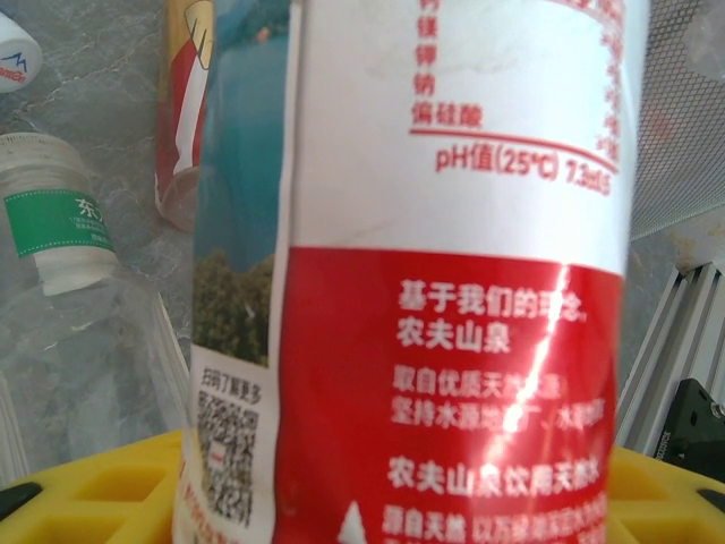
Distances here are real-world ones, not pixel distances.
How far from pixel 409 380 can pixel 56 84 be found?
11.14 inches

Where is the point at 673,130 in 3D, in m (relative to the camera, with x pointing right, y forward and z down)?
(0.200, 0.278, -0.090)

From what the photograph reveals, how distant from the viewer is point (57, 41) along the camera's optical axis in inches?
9.93

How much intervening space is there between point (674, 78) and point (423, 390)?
1.000ft

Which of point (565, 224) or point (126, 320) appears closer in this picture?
point (565, 224)

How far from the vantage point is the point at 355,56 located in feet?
0.16

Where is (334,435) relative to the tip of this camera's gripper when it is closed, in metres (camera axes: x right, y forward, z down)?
(-0.004, -0.046, -0.017)

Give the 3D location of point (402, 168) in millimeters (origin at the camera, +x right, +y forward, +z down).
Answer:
(5, 49, -11)

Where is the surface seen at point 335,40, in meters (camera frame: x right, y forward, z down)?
(-0.002, 0.051, -0.027)

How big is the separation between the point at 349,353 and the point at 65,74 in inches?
11.13

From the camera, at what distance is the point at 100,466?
0.224 feet

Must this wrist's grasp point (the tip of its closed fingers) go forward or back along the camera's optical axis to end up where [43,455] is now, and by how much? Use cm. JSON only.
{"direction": "forward", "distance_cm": 8.4}

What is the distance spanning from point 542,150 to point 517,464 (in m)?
0.04

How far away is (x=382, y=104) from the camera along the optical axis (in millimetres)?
49

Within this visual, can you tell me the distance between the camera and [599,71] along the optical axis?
5.5 centimetres

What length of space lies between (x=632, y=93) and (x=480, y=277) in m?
0.04

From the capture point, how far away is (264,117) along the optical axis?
5.4cm

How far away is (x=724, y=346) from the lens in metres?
0.47

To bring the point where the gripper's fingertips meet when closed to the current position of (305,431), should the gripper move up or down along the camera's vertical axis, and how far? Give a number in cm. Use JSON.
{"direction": "up", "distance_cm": 1.8}

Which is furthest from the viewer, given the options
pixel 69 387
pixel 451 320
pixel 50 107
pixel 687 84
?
pixel 687 84

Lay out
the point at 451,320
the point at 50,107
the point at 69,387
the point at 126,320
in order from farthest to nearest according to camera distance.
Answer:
the point at 50,107 → the point at 126,320 → the point at 69,387 → the point at 451,320

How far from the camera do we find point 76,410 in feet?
0.62

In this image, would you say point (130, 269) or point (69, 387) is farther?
point (130, 269)

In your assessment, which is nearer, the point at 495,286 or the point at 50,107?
the point at 495,286

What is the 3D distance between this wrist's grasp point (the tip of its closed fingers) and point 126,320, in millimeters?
163

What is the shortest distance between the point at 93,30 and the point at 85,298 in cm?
17.3

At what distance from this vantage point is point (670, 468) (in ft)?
0.23
